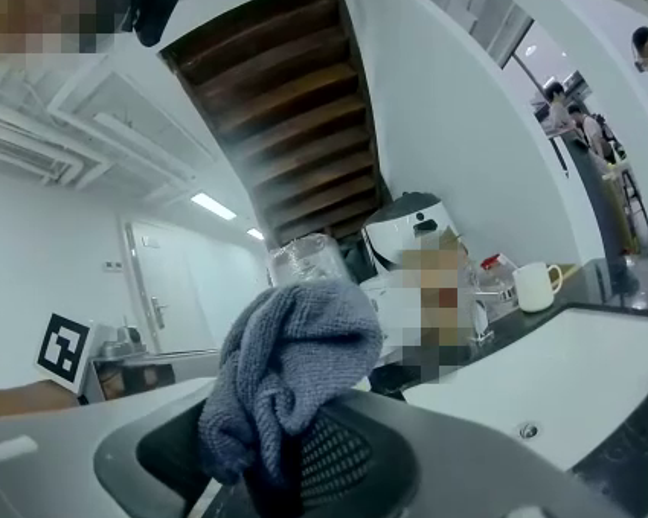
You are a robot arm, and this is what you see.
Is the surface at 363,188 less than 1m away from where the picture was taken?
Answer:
no
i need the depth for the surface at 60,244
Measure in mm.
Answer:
about 1016mm
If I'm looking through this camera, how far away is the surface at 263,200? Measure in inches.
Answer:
about 85.8in
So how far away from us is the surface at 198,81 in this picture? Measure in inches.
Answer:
about 49.3in
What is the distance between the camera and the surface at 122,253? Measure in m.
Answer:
about 1.650m
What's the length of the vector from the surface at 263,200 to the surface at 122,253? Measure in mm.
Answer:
about 1498mm
